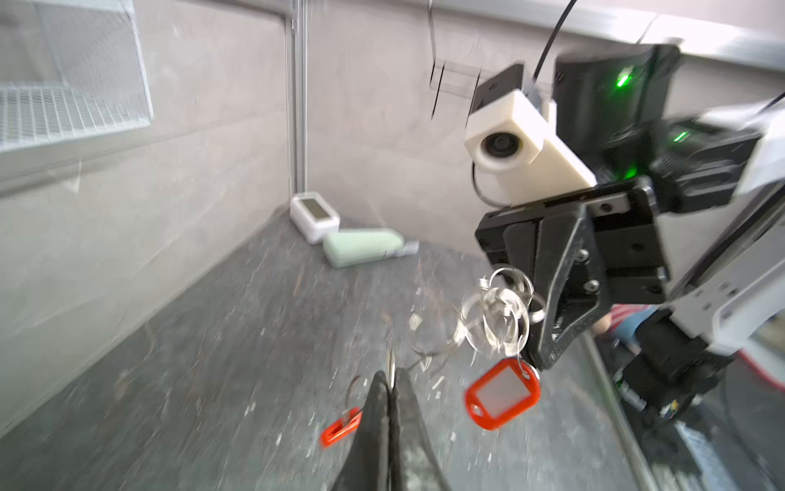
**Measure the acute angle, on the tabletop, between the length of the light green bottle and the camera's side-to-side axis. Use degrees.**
22 degrees

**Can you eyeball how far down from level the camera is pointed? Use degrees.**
35 degrees

